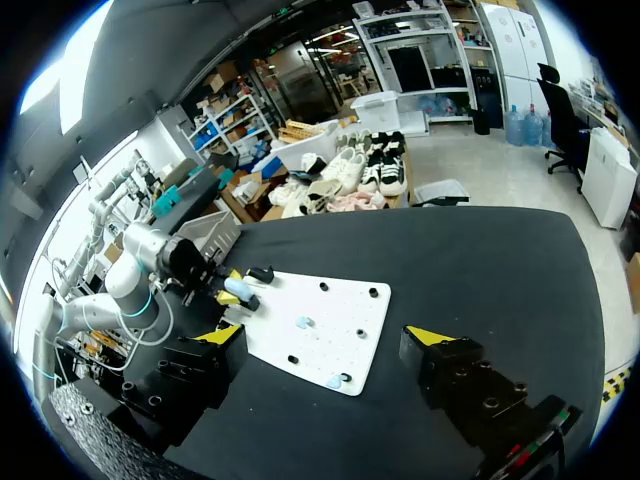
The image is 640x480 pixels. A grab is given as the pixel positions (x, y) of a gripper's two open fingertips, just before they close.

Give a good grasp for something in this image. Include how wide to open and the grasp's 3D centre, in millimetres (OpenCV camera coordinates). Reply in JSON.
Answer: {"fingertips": [[293, 326], [324, 325]], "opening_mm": 49, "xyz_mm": [-22, 106, 284]}

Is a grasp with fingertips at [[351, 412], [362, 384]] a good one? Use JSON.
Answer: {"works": false, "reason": "misses"}

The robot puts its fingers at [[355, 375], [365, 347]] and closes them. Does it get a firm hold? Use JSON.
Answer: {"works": false, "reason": "misses"}

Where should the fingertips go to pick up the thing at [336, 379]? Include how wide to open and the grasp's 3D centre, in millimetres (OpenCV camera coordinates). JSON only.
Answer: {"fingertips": [[335, 397], [345, 369]], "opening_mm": 37, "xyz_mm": [19, 156, 213]}

